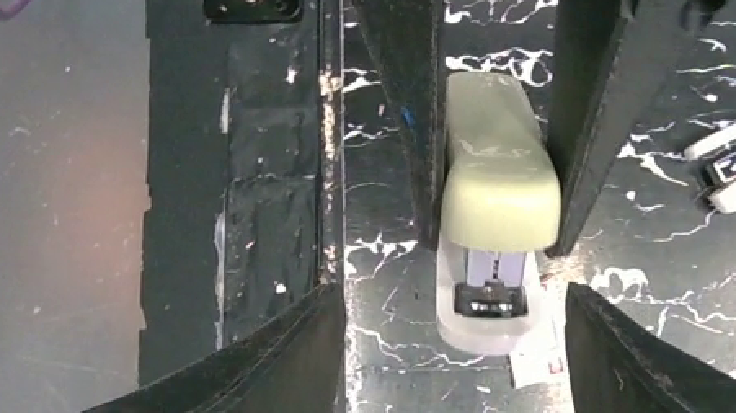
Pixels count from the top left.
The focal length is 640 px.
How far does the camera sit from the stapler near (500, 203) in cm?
approx. 14.6 cm
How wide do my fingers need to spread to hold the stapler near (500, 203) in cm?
approx. 2.8 cm
